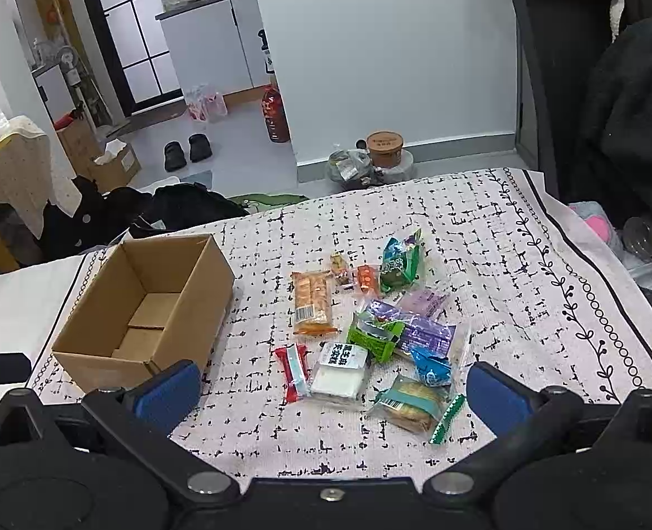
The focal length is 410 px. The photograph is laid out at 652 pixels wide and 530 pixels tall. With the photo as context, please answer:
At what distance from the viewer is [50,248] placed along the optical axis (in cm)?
135.6

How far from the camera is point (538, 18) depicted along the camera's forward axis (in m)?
0.431

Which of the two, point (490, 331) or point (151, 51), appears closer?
point (490, 331)

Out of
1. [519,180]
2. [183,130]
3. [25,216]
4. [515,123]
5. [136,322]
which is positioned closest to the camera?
[136,322]

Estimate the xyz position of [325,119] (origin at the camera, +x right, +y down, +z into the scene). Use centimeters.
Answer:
(-0.4, -56.9, 155.5)

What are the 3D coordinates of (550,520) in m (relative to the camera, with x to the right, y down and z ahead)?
(0.031, 0.035, 0.043)

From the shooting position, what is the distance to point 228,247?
0.643m

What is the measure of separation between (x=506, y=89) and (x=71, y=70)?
293.9cm

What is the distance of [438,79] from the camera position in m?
1.428

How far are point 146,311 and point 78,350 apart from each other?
136 mm

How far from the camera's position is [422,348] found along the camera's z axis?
0.378m

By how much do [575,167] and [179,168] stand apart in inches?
75.71

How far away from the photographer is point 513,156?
5.091 ft

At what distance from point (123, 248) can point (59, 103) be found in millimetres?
2716

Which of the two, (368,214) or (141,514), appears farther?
(368,214)

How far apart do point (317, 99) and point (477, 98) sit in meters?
0.629

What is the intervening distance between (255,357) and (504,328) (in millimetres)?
279

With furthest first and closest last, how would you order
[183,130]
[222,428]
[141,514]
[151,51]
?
[151,51] > [183,130] > [222,428] > [141,514]

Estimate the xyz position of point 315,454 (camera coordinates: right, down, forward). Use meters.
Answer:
(-0.010, 0.174, 0.354)

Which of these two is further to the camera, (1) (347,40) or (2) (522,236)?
(1) (347,40)

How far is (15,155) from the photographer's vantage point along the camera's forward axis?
1.050m

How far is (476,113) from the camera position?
151.3cm

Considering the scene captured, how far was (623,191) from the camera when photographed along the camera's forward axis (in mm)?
437
